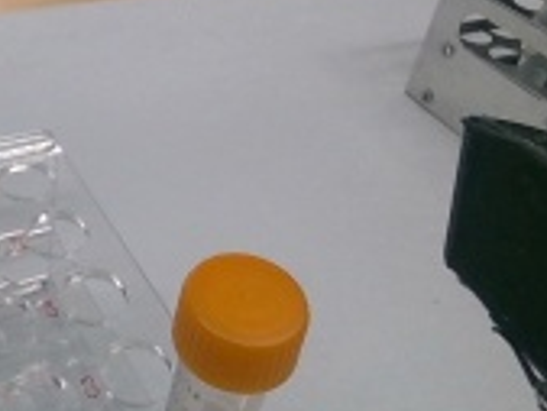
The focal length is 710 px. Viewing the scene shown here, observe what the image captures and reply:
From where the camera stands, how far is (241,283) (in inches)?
4.61

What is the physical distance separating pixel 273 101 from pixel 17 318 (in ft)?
0.825

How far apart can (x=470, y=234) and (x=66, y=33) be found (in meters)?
0.354

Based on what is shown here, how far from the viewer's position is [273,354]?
0.110 m

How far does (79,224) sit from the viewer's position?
0.630 ft

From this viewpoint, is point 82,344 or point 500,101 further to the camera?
point 500,101

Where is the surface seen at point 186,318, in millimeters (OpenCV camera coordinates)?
(-14, 18, 112)

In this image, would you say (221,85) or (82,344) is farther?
(221,85)

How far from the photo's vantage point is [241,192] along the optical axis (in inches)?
12.95

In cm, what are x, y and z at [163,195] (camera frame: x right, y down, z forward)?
(-5.0, -0.4, 31.4)

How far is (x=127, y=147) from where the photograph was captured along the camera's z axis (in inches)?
13.21

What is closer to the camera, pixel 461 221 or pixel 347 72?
pixel 461 221

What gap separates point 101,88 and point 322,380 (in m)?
0.196

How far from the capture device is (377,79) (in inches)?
17.14

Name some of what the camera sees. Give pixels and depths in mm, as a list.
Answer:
- single orange-capped tube (224,383): 113 mm

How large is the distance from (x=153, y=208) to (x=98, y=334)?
0.468 feet

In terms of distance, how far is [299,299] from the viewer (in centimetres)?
11.7

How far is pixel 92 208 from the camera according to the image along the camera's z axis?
0.199 metres
